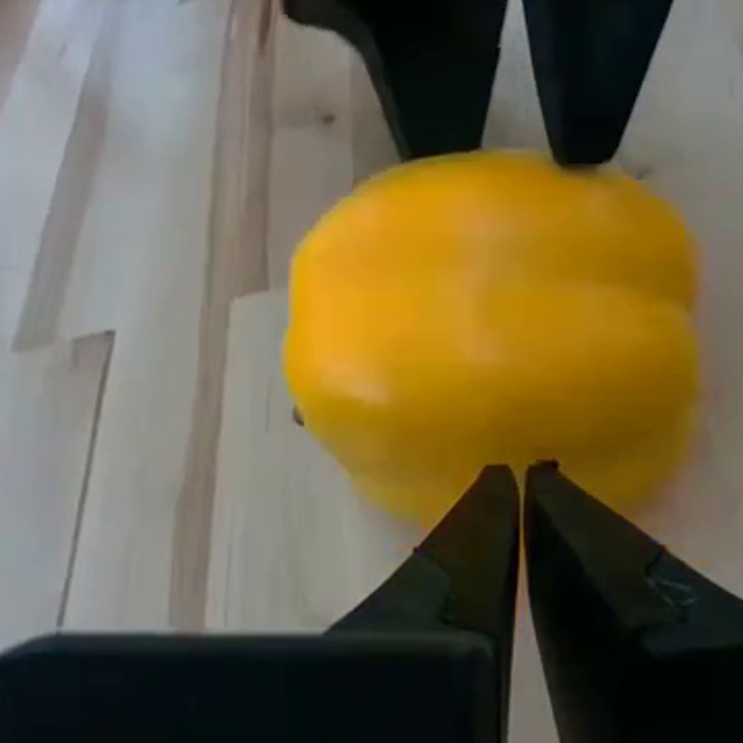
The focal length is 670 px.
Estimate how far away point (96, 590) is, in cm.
18.4
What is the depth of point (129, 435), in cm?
20.6
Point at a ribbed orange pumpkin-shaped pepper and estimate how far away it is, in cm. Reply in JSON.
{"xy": [491, 342], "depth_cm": 10.8}
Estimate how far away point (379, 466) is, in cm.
12.2
